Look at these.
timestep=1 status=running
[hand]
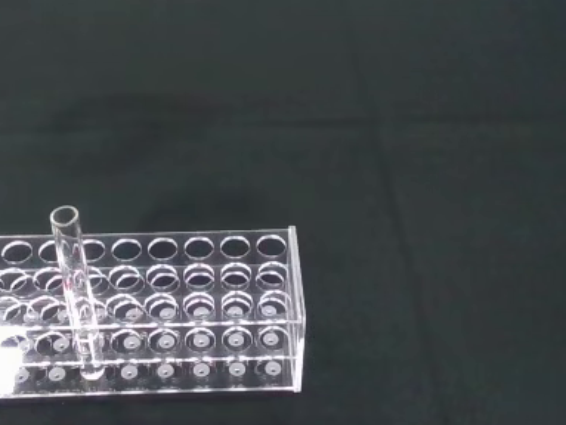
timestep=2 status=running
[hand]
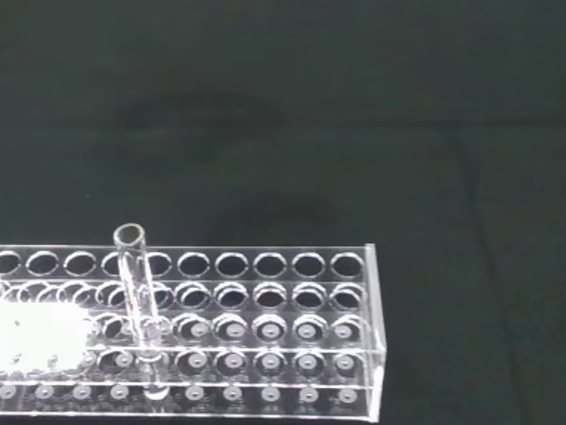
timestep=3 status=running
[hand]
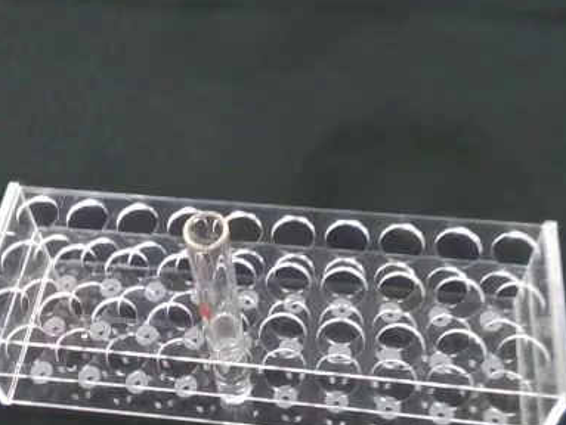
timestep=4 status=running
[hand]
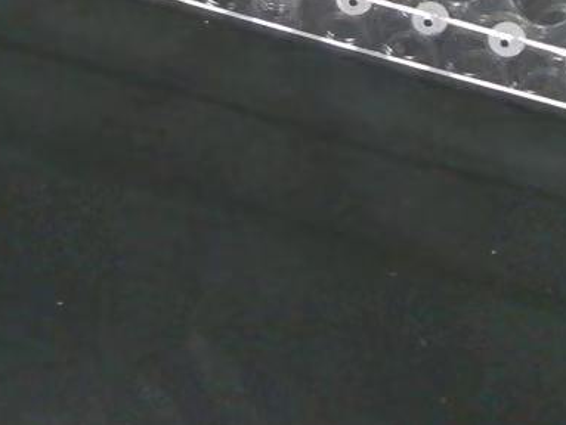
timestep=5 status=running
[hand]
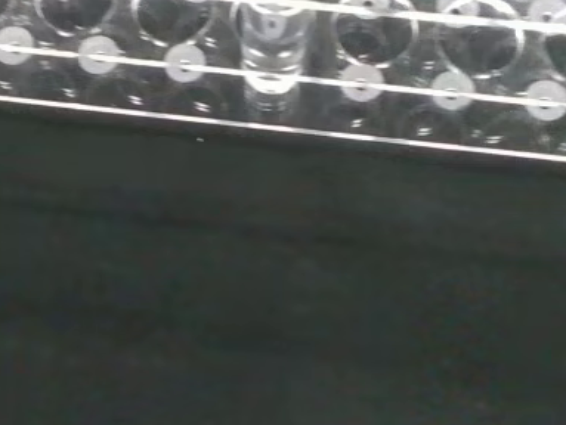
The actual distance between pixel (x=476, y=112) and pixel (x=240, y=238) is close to 7 centimeters.
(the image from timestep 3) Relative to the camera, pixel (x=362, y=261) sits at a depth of 41 centimeters.
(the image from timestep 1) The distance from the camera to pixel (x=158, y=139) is 79 centimeters.
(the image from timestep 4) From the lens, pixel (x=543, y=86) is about 28 centimeters away.
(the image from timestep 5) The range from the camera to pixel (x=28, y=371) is 22 centimeters.
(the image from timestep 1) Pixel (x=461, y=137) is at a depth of 80 centimeters.
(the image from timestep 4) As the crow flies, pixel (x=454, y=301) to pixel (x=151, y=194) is 9 centimeters.
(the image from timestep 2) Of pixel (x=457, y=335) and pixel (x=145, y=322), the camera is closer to pixel (x=145, y=322).
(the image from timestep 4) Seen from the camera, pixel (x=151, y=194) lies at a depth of 26 centimeters.
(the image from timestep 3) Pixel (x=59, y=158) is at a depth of 52 centimeters.
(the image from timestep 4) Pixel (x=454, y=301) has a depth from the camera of 26 centimeters.
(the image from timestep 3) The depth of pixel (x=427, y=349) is 42 centimeters.
